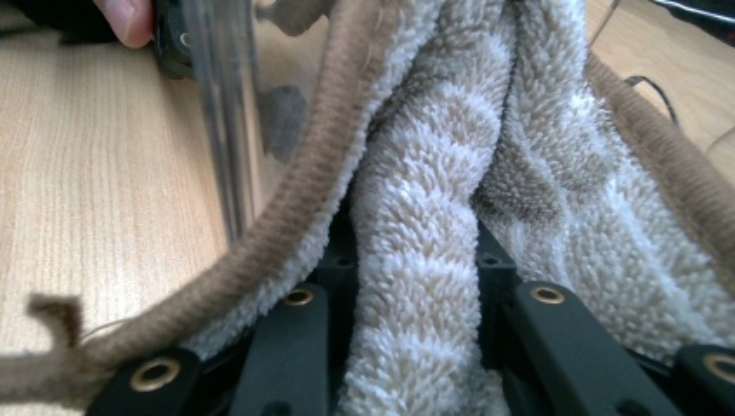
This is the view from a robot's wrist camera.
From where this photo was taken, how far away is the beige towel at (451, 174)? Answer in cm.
7.7 centimeters.

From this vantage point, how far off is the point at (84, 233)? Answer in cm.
Around 13.1 centimeters.

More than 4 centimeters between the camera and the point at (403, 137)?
Yes

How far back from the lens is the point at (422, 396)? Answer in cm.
It's roughly 6.6 centimeters from the lens.

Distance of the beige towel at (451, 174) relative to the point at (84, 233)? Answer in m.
About 0.129 meters, straight-line.

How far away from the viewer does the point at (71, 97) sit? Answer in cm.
Roughly 17.2 centimeters from the viewpoint.

